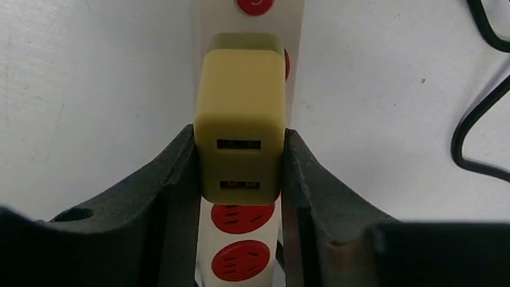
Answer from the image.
| the yellow plug major axis length (cm) | 6.0 |
| distance camera to the yellow plug (cm) | 13.1 |
| the yellow plug width (cm) | 2.7 |
